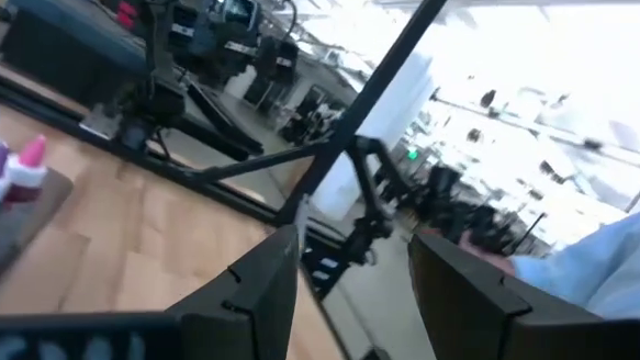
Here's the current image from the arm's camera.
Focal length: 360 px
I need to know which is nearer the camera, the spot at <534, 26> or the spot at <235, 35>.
the spot at <235, 35>
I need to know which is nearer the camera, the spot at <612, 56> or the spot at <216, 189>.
the spot at <216, 189>
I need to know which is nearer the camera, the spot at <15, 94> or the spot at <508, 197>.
the spot at <15, 94>
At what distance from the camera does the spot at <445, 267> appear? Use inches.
3 in
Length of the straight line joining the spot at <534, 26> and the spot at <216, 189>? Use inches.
168 in
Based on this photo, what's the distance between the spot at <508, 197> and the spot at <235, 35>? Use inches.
165 in
